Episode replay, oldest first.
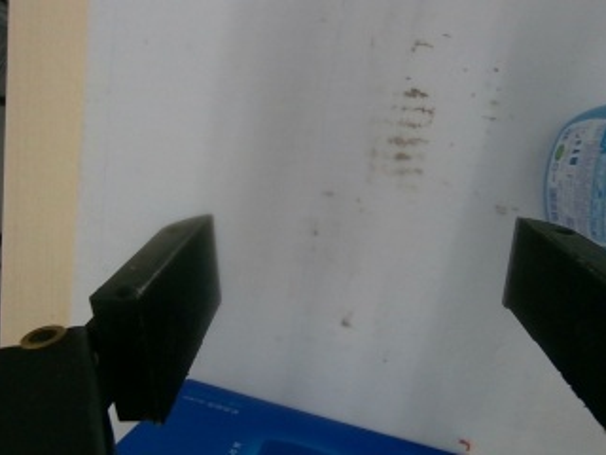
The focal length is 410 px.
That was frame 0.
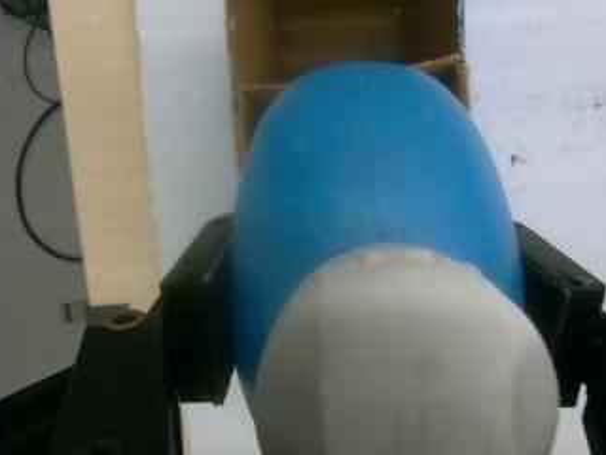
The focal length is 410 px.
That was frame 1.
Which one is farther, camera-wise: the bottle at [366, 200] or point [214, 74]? Point [214, 74] is deeper.
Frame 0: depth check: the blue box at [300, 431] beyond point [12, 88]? no
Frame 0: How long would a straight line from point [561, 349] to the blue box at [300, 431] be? Roughly 27.5 centimeters in a straight line.
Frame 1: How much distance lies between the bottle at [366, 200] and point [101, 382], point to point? Around 5.3 centimeters, point to point.
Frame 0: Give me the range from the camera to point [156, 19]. 32.4 centimeters, roughly.
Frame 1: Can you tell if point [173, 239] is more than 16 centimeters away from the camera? yes
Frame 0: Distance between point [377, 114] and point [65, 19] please 28.8 centimeters
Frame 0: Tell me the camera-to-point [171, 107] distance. Its depth is about 33.1 centimeters.
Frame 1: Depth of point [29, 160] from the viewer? 112.3 centimeters or so.
